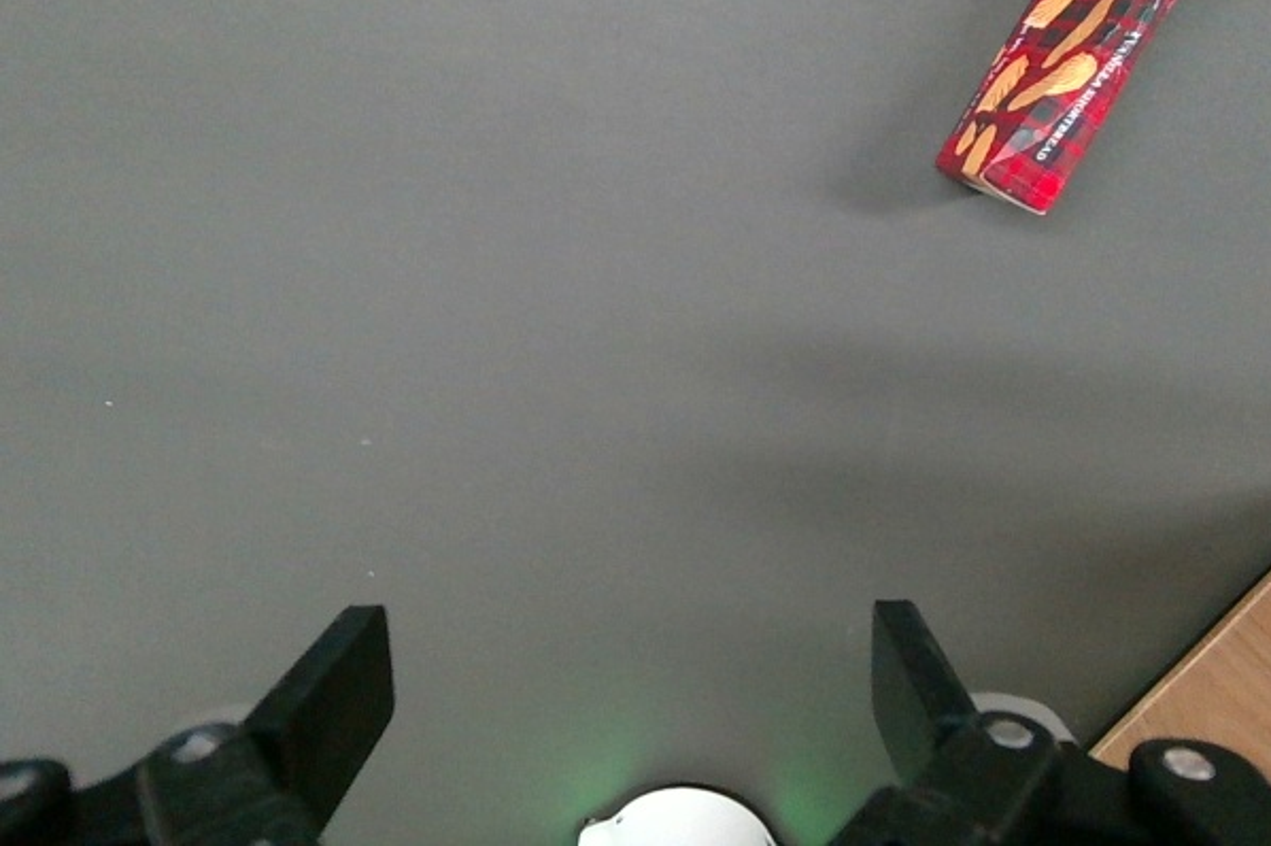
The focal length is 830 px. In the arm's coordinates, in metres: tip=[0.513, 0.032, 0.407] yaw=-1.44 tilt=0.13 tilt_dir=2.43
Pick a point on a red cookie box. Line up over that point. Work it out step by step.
Red cookie box: at (1089, 32)
Going straight down, the gripper lands at: (723, 273)
Gap right in the image: about 0.189 m
Gap up in the image: about 0.139 m
Image right, in the arm's axes = (cos(yaw), sin(yaw)) = (cos(-1.44), sin(-1.44)) = (0.130, -0.991)
Image up, in the arm's axes = (-sin(yaw), cos(yaw)) = (0.991, 0.130)
Move = gap right * image right + gap up * image up = 0.189 * (0.130, -0.991) + 0.139 * (0.991, 0.130) = (0.162, -0.169) m
Target = tip + move = (0.513, 0.032) + (0.162, -0.169) = (0.675, -0.137) m
Length of the move = sqrt(0.162^2 + (-0.169)^2) = 0.234 m
Already lined up (within 0.02 m)? 0.234 >= 0.02, so no
